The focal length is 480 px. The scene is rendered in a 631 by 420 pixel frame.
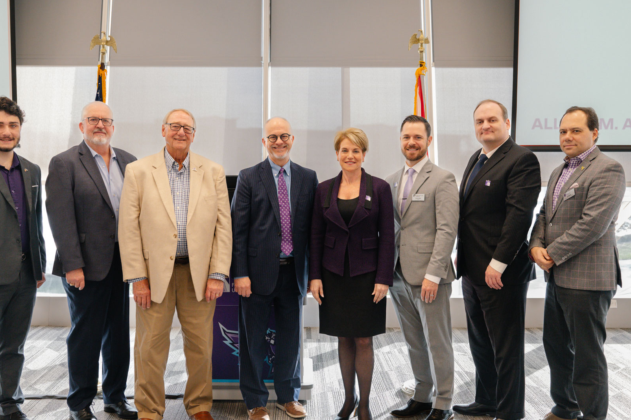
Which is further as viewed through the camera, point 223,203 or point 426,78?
point 426,78

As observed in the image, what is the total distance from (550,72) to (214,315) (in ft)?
12.0

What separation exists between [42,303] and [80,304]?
2.44 m

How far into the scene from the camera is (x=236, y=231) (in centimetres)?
267

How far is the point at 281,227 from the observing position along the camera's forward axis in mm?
2673

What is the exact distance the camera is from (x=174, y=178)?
8.48 ft

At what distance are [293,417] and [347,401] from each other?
33 centimetres

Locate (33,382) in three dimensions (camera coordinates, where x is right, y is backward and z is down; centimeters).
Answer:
(-197, -323, 121)

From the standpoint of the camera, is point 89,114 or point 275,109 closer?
point 89,114

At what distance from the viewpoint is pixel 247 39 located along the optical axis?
4.55 metres

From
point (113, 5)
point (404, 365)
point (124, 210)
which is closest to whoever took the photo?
point (124, 210)

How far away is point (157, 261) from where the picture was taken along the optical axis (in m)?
2.48

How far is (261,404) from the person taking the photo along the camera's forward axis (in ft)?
9.00

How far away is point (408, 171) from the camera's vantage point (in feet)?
9.14

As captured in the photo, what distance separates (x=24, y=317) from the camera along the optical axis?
253 cm

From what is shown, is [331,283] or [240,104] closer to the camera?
[331,283]

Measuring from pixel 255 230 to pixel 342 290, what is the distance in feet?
1.91

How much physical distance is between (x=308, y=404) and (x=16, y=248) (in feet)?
6.30

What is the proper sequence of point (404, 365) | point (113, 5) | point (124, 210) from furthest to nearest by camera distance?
point (113, 5) > point (404, 365) > point (124, 210)

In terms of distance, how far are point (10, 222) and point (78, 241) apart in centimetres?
35

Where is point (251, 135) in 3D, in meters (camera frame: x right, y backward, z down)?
(-0.62, -4.58, -0.72)

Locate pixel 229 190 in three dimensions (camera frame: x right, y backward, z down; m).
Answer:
(-0.56, -3.11, -0.13)

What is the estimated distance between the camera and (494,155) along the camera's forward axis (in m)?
2.66
